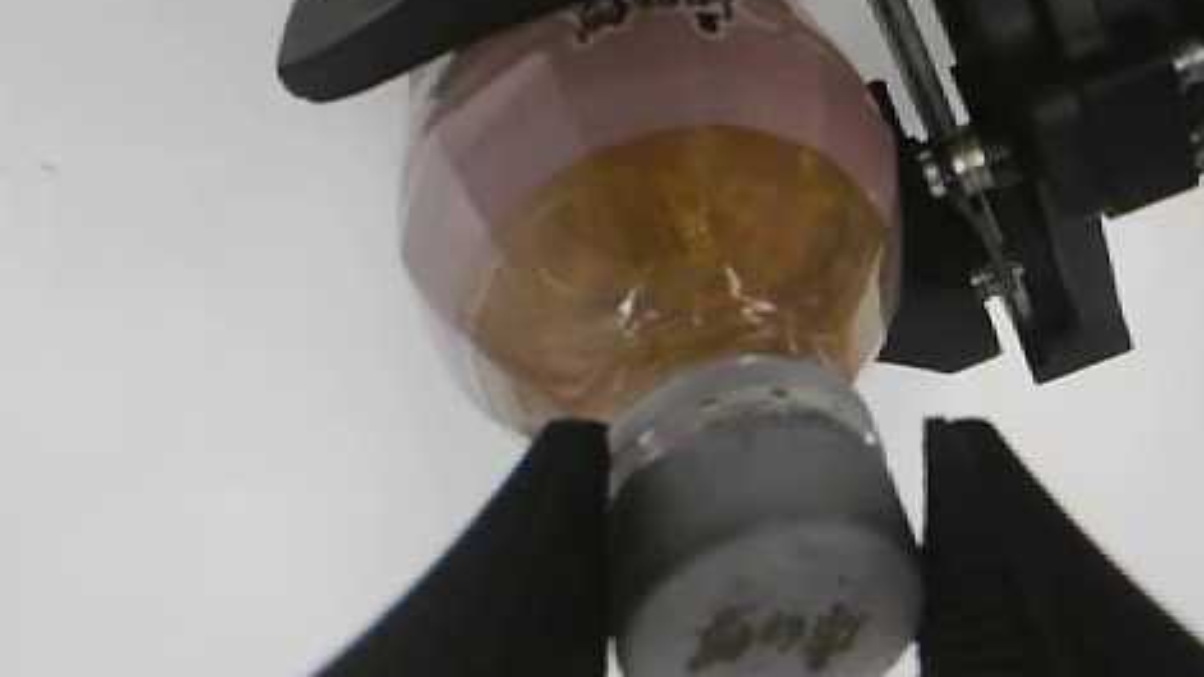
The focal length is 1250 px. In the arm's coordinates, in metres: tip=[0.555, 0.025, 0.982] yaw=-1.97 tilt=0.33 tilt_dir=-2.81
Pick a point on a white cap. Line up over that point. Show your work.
White cap: pixel (757, 586)
Where the gripper would land: (771, 525)
Offset right in the image ≈ -0.004 m
Offset up in the image ≈ 0.004 m
Image right, in the arm's axes = (cos(yaw), sin(yaw)) = (cos(-1.97), sin(-1.97)) = (-0.389, -0.921)
Image up, in the arm's axes = (-sin(yaw), cos(yaw)) = (0.921, -0.389)
Move = offset right × image right + offset up × image up = -0.004 × (-0.389, -0.921) + 0.004 × (0.921, -0.389) = (0.005, 0.002) m
New position = tip + move = (0.555, 0.025) + (0.005, 0.002) = (0.560, 0.027) m
Distance to move = √(0.005² + 0.002²) = 0.005 m
Already lined up (within 0.02 m)? 0.005 < 0.02, so yes
